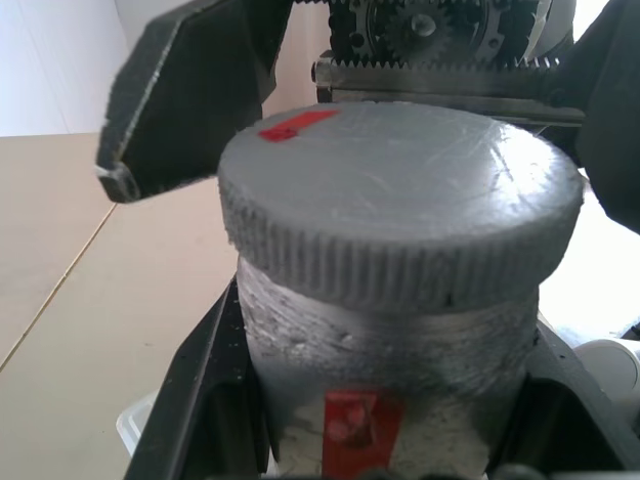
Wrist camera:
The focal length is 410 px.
1. The spot at (582,43) is how far from the camera? Answer in inches. Roughly is fine. Format: JSON
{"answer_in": 3}
2. How far is the spot at (540,11) from me, looking through this camera? Answer in inches. Roughly is fine. Format: JSON
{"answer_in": 3}
3. Which is the more faraway one, the spot at (357,43) or the spot at (256,427)? Format: JSON
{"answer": "spot at (357,43)"}
